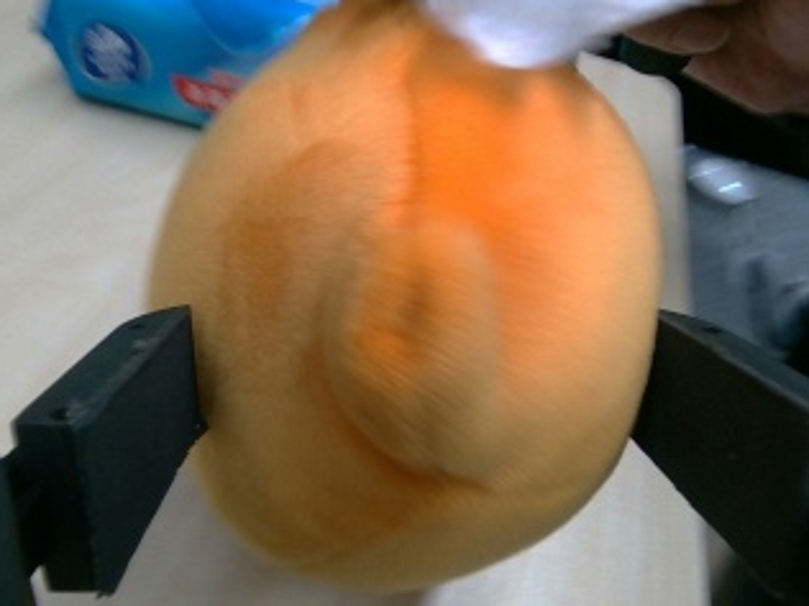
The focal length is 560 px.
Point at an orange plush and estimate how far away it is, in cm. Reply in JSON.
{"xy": [410, 254], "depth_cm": 7.0}
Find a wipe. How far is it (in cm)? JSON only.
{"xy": [528, 29], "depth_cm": 8.5}
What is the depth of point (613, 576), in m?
0.169
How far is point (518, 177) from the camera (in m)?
0.088
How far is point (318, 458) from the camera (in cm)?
8.1
